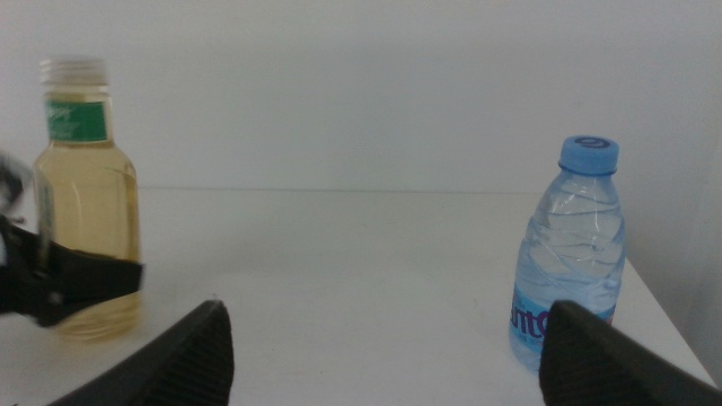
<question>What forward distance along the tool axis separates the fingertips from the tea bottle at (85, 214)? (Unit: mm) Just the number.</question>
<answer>220</answer>
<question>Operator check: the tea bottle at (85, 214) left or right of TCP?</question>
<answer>left</answer>
